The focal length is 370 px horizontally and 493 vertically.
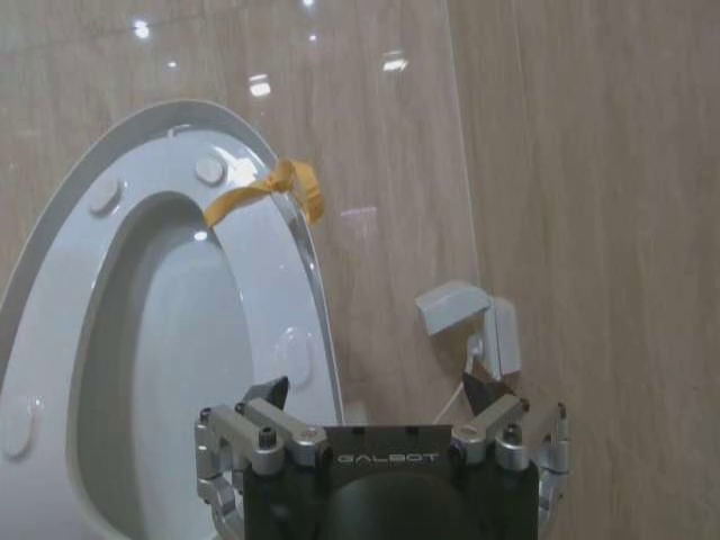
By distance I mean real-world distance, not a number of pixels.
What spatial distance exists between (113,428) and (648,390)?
1.887 feet

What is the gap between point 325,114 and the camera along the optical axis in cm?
72.0

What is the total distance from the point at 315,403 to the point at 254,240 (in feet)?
0.517

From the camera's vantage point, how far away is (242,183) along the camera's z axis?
1.416 ft

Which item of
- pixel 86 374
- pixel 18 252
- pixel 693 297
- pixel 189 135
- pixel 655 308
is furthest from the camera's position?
pixel 18 252

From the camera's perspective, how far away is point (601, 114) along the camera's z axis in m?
0.365

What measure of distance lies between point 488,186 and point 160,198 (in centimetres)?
51.4

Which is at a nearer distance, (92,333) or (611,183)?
(611,183)

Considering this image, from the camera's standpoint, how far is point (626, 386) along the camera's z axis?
1.204 feet

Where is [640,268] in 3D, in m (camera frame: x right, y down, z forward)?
(0.256, -0.005, 0.334)

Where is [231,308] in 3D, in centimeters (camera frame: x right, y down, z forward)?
(-16.5, 3.1, 45.6)

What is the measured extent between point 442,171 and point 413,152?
6.4 centimetres

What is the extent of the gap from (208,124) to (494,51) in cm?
44.0

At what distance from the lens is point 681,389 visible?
1.001 ft

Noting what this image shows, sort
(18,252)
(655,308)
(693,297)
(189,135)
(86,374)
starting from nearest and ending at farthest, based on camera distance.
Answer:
(693,297) → (655,308) → (86,374) → (189,135) → (18,252)

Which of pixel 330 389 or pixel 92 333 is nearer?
pixel 330 389

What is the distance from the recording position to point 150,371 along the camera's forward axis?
17.85 inches

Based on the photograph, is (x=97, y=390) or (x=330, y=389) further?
(x=97, y=390)

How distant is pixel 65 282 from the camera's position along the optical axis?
16.78 inches

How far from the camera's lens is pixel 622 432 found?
379 millimetres

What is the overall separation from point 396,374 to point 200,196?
0.436 meters

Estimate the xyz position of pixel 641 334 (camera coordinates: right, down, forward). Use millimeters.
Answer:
(262, 42, 341)

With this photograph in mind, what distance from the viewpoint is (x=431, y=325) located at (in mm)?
578
